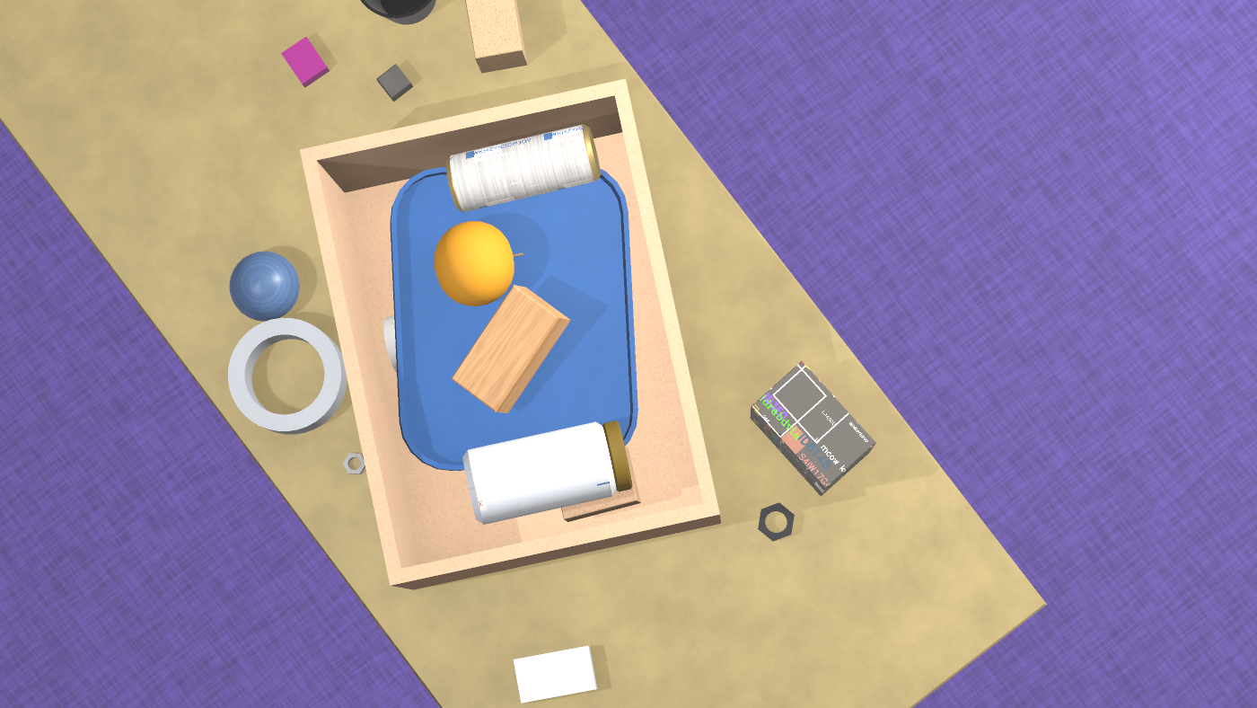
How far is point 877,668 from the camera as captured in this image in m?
3.196

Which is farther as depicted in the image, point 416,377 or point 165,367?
point 165,367

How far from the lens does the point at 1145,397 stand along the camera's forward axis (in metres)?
3.920

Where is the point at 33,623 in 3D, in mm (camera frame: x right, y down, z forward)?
(-695, 315, 3939)

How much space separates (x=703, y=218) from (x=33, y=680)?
1.153 meters

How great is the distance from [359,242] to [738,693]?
0.564m

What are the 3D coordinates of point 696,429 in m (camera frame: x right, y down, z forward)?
(0.060, 0.068, 3.001)

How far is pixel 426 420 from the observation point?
3.103 meters

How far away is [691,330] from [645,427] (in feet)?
0.339

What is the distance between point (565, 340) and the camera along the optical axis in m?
3.122

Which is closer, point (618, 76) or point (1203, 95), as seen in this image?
point (618, 76)

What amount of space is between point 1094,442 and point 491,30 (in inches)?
42.46

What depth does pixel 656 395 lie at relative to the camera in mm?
3223

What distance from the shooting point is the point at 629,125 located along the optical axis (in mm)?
3027

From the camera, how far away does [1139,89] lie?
395.2 cm

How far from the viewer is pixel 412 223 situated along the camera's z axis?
122.53 inches

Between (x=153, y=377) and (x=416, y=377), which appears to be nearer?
(x=416, y=377)
